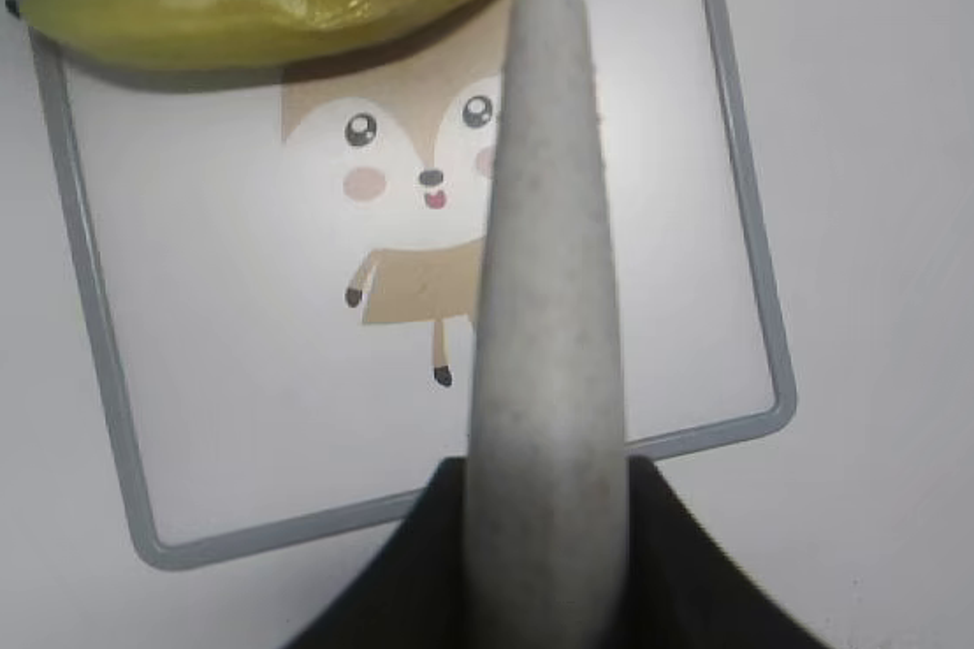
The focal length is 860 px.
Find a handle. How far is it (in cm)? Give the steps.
Location: (544, 273)
Endpoints: (475, 349), (619, 349)
Apparent size = 619 - 475 = 144 px
Real size ≈ 1.6 cm
Depth = focal length × real size / apparent size = 860 × 1.6 / 144 = 9.6 cm
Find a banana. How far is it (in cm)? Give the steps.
Location: (255, 2)
Endpoints: (21, 14), (447, 14)
Apparent size = 447 - 21 = 426 px
Real size ≈ 12.2 cm
Depth = focal length × real size / apparent size = 860 × 12.2 / 426 = 24.6 cm
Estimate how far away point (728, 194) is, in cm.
29.6
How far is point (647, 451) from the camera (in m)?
0.29
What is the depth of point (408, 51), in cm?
28.4
